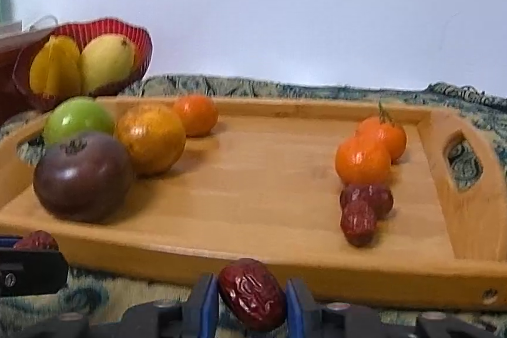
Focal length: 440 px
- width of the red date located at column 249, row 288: 0.02 m
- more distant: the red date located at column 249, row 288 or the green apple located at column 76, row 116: the green apple
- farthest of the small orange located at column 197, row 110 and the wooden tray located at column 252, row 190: the small orange
